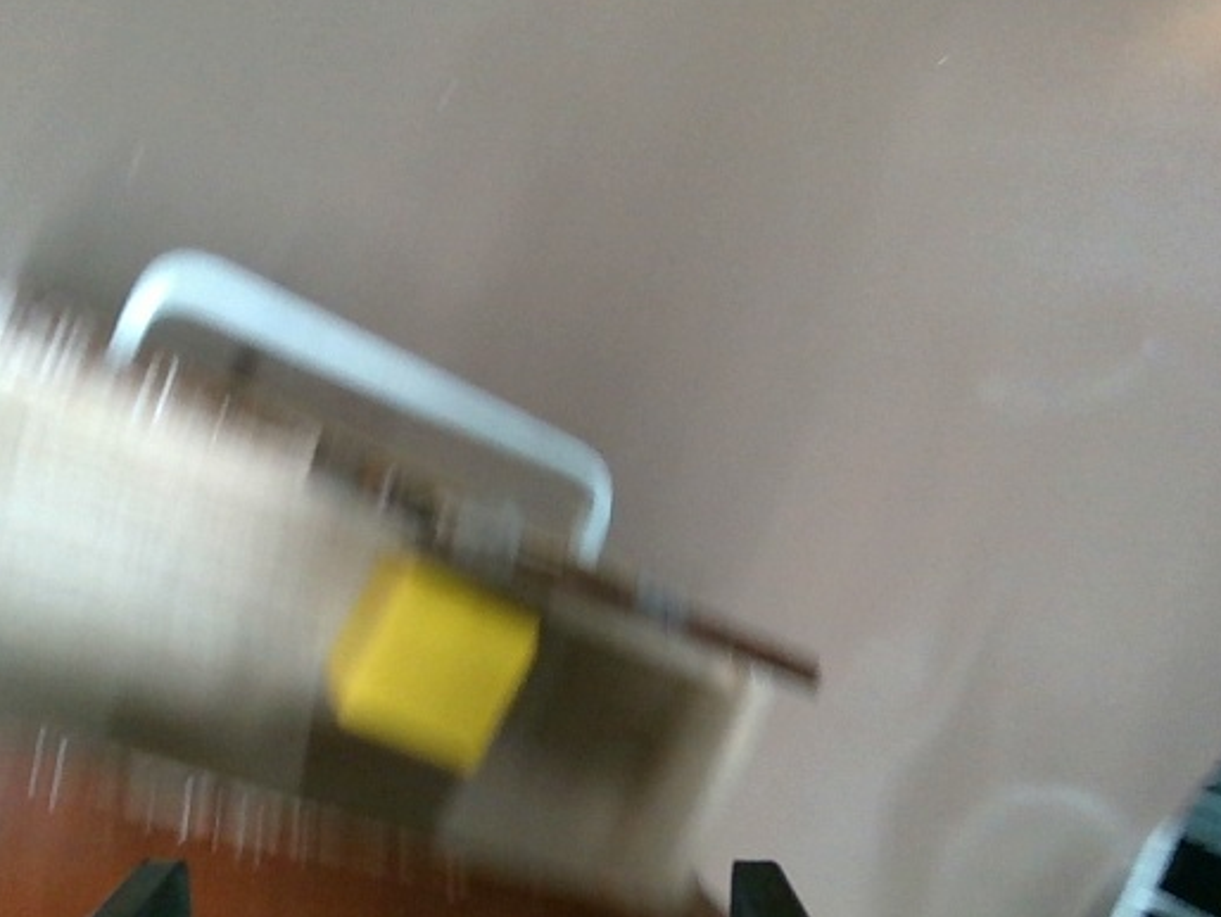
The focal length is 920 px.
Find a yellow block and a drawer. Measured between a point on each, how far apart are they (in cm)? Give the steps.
Yellow block: at (435, 663), depth ≈ 29.5 cm
Drawer: at (15, 542), depth ≈ 26.9 cm
Gap in the image plane ≈ 12.7 cm
Depth gap = 29.5 - 26.9 = 2.6 cm
Total distance = sqrt(gap in the image plane^2 + depth gap^2) = sqrt(12.7^2 + 2.6^2) = 13.0 cm
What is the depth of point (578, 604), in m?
0.301
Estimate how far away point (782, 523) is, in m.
0.521
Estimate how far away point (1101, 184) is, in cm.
56.3
